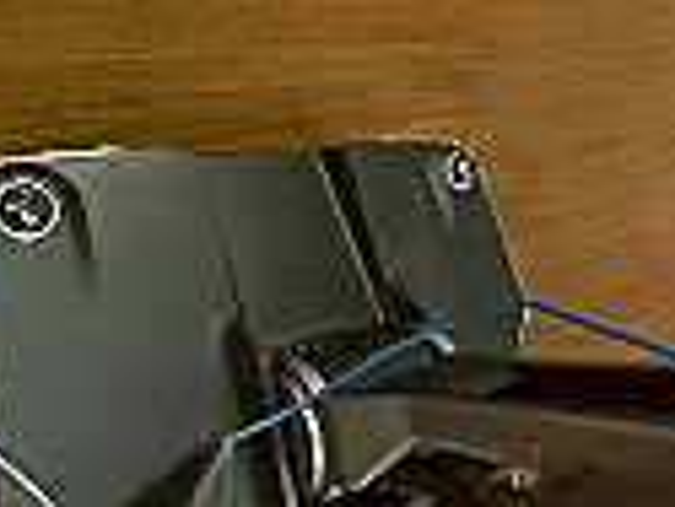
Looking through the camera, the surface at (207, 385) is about 45.2 centimeters away.
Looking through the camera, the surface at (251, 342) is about 48.5 centimeters away.
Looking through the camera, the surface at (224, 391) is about 45.6 centimeters away.
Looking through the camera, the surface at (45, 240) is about 42.2 centimeters away.
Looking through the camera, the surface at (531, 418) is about 26.7 centimeters away.
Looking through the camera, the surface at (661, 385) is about 29.3 centimeters away.
